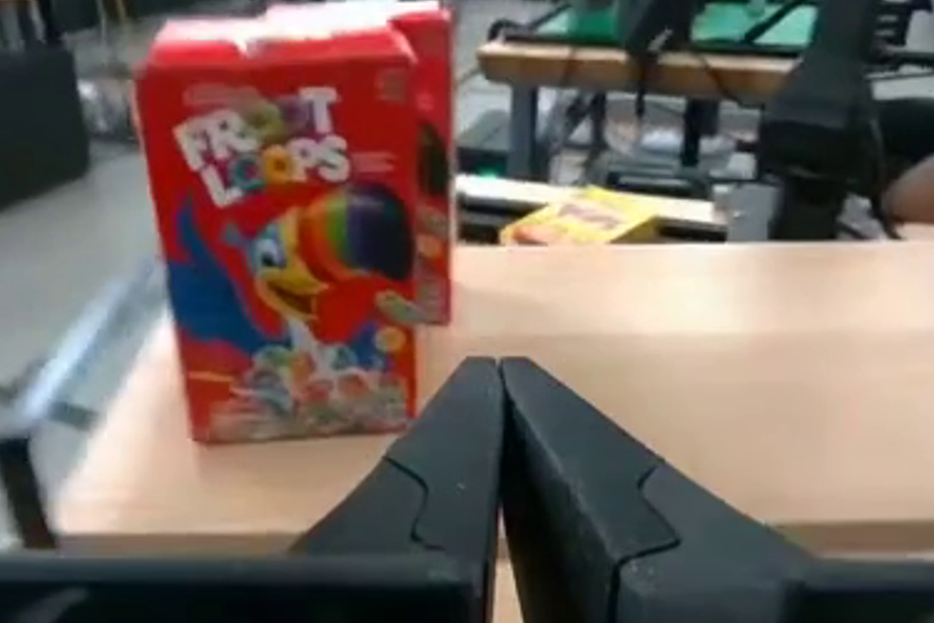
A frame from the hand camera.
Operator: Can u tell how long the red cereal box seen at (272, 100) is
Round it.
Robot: About 12 cm.
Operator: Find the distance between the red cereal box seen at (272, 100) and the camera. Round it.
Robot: About 21 cm.
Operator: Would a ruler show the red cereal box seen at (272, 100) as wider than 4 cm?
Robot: Yes.
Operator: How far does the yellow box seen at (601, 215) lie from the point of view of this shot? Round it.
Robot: About 75 cm.
